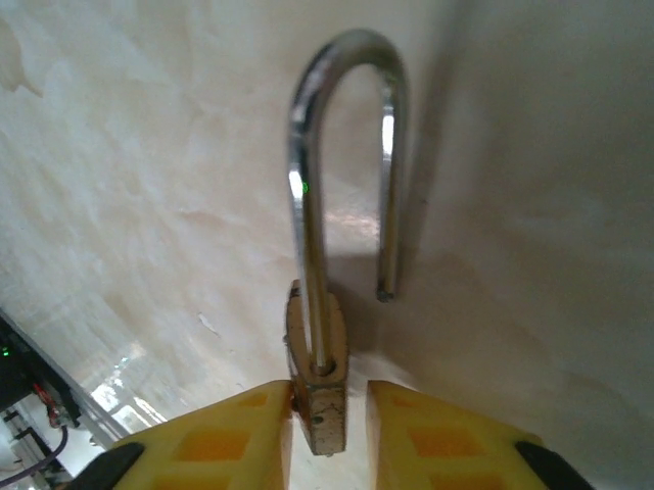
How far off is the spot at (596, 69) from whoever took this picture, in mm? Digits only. 50
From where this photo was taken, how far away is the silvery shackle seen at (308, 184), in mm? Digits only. 57
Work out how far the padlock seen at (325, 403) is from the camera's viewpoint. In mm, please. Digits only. 82
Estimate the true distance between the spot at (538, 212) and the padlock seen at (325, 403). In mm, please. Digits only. 53
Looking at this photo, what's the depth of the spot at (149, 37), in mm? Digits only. 99
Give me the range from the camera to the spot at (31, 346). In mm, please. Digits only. 428
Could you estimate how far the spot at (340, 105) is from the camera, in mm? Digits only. 75
